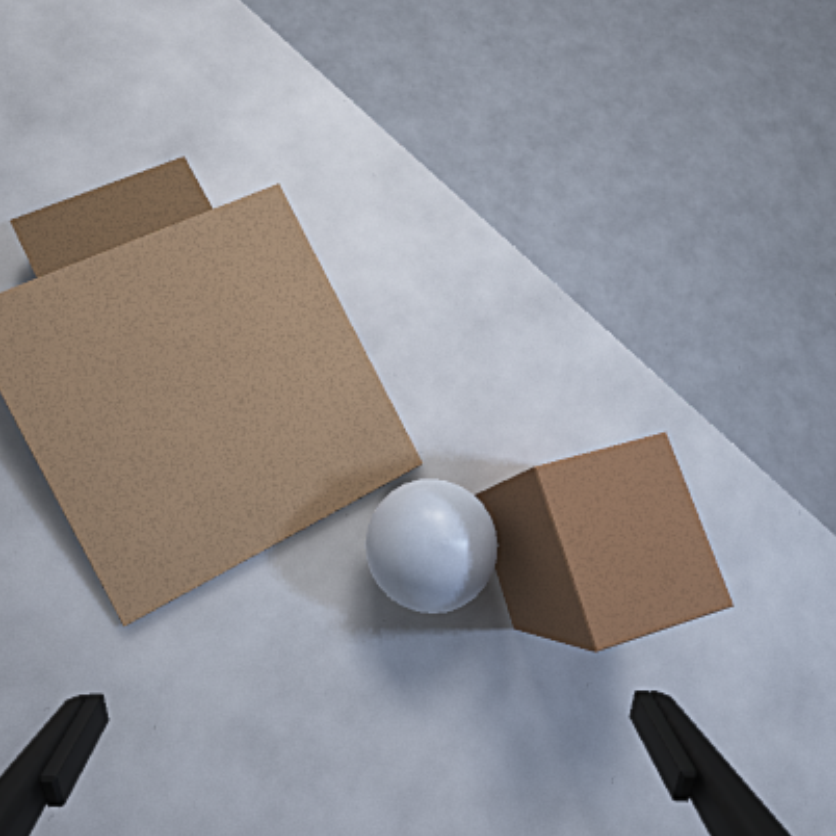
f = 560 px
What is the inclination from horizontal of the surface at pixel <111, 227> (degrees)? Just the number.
0
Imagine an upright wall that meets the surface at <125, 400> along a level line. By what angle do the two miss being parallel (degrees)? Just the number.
80
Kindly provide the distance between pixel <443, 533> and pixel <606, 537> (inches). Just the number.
2.7
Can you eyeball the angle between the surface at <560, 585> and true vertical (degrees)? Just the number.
0
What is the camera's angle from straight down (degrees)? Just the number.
19
